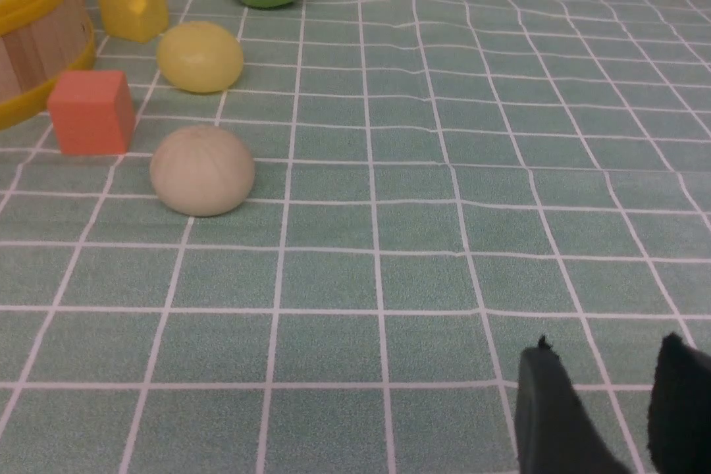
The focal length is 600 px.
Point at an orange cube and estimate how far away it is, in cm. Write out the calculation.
Location: (90, 112)
Opposite edges: (49, 113), (135, 113)
Span in the image = 135 - 49 = 86 px
Real span: about 4.7 cm
Depth = focal length * real span / span in the image = 600 * 4.7 / 86 = 32.8 cm
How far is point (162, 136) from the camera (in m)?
0.369
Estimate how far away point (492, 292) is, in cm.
28.8
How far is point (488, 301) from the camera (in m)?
0.283
